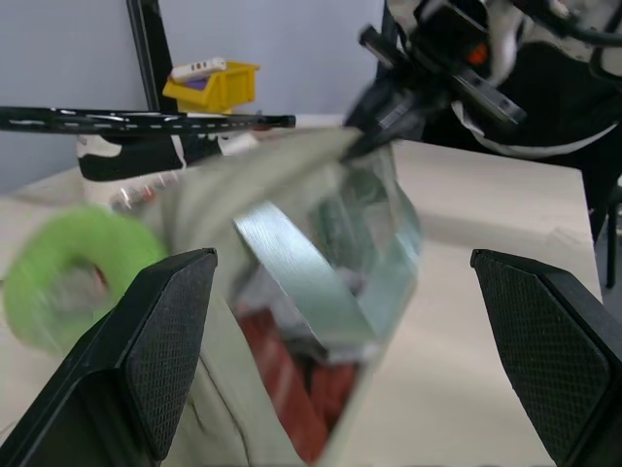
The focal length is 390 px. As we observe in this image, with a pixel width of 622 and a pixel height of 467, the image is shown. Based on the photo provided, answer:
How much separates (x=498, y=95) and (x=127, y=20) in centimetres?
92.2

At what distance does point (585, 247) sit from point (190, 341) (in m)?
0.524

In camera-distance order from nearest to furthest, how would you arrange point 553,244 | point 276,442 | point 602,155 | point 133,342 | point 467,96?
point 133,342
point 276,442
point 467,96
point 553,244
point 602,155

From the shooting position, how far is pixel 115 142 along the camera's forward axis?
49.4cm

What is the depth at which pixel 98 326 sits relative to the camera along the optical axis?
65 mm

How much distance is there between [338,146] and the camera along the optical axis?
0.220 metres

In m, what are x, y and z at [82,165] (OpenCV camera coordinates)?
(-0.308, -0.096, 0.510)

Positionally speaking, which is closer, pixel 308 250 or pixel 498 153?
pixel 308 250

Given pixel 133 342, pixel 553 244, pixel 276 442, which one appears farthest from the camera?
pixel 553 244

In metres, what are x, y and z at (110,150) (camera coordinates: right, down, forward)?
(-0.262, -0.114, 0.496)

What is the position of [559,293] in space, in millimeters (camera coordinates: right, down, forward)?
(46, 10, 70)

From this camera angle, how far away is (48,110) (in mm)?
400

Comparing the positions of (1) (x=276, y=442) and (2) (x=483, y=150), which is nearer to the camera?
(1) (x=276, y=442)

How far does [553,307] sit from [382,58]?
219 mm

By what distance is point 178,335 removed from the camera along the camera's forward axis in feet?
0.248

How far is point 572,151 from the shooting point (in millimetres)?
772

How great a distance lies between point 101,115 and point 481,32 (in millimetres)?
385

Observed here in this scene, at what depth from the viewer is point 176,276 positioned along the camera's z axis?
0.078 meters

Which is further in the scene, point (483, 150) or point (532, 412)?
point (483, 150)

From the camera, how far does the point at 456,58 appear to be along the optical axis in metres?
0.218

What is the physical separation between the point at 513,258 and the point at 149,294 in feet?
0.261

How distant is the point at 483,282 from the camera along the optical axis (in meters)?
0.096

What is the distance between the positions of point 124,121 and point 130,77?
57.6cm
